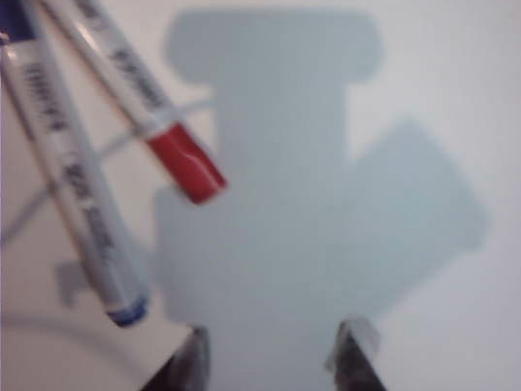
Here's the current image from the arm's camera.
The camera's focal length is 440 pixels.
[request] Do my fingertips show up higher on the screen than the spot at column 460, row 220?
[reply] No.
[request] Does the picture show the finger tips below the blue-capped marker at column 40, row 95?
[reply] Yes.
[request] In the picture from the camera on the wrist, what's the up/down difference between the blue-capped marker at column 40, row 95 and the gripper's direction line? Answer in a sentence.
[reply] In tool coordinates, the vertical delta from the gripper's pointing axis to the blue-capped marker at column 40, row 95 is 1.9 cm up.
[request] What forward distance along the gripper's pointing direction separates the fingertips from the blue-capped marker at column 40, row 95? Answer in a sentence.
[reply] Projected onto the approach axis, the distance from the fingertips to the blue-capped marker at column 40, row 95 comes to 7.8 cm.
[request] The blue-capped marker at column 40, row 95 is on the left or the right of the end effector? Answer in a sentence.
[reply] The lateral correction needed for the blue-capped marker at column 40, row 95 is to the left.
